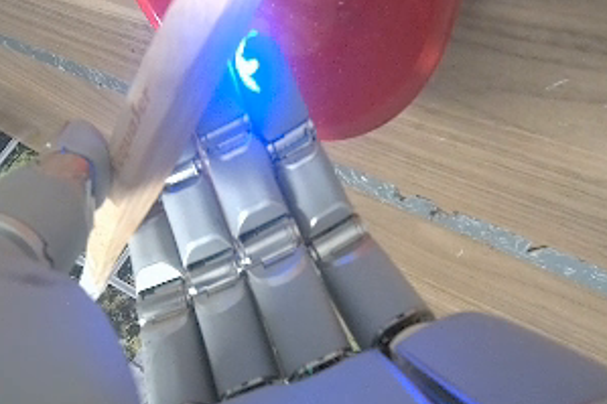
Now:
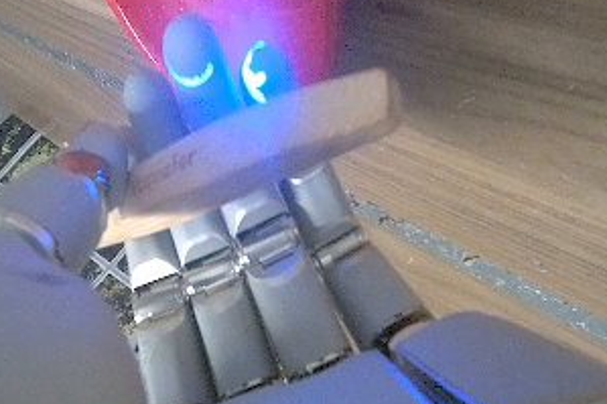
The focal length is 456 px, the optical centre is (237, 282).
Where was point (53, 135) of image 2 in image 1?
[32, 140]
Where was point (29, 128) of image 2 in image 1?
[4, 136]
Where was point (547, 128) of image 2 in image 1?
out of view
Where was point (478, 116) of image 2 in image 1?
[570, 100]
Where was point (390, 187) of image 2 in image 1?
[447, 180]
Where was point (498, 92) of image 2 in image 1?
[601, 72]
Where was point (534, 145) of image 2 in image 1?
out of view
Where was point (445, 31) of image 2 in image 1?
[543, 8]
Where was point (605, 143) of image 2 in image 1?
out of view
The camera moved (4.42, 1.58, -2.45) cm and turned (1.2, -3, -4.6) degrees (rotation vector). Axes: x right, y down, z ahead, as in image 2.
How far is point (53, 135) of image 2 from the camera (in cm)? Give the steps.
In image 1: (32, 140)
Lens distortion: small, but non-square pixels can throw off triangulation
Depth ≈ 82.1 cm
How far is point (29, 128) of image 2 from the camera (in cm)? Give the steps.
In image 1: (4, 136)
Lens distortion: small, but non-square pixels can throw off triangulation
Depth ≈ 93.5 cm
